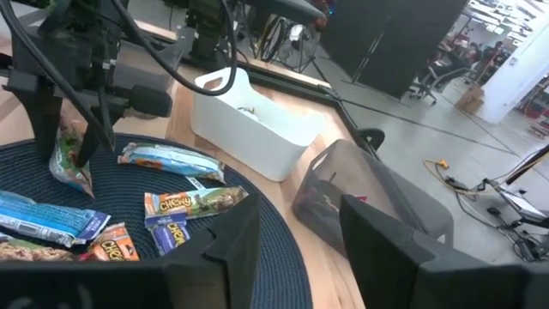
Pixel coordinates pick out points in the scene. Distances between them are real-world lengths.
1. Estimate the distance that separates the point at column 198, row 81 and the point at column 512, row 239. Reply in plain English.
The 3D distance between the point at column 198, row 81 and the point at column 512, row 239 comes to 3.0 m.
2. Find the distance between the point at column 198, row 81 and the camera. Reply in plain English.
In this image, the depth of the point at column 198, row 81 is roughly 0.4 m.
3. Along the viewing direction, how far away is the point at column 490, row 53? Reply in plain English.
The distance from the camera to the point at column 490, row 53 comes out to 4.5 m.
4. the point at column 33, row 20 or the point at column 264, row 296 nearer to camera
Reply in plain English.
In the depth comparison of the point at column 33, row 20 and the point at column 264, row 296, the closer one is the point at column 264, row 296.
5. Need the closer of the point at column 455, row 184 and the point at column 512, row 239 to the camera. Reply in plain English.
Between the point at column 455, row 184 and the point at column 512, row 239, the one closer to the camera is the point at column 512, row 239.
6. Depth to the point at column 453, row 107, please. Reply in plain English.
The depth of the point at column 453, row 107 is 5.2 m.
7. How far is the point at column 455, row 184 located from the point at column 264, row 296? Reply in plain English.
The direct distance between the point at column 455, row 184 and the point at column 264, row 296 works out to 3.0 m.
